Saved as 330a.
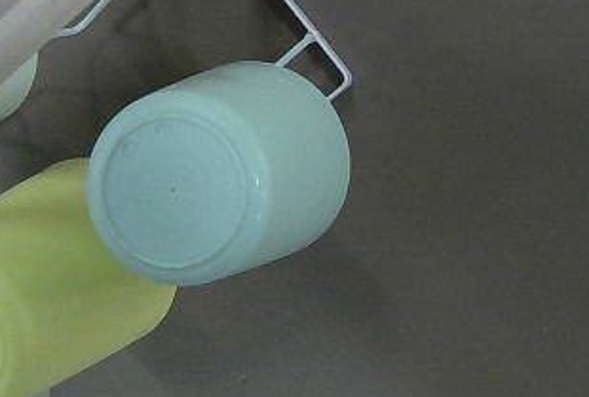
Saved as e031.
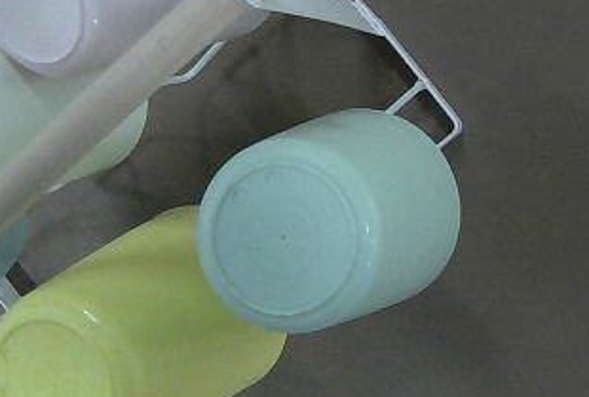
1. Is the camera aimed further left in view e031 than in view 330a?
yes
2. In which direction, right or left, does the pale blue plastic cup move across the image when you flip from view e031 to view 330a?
left
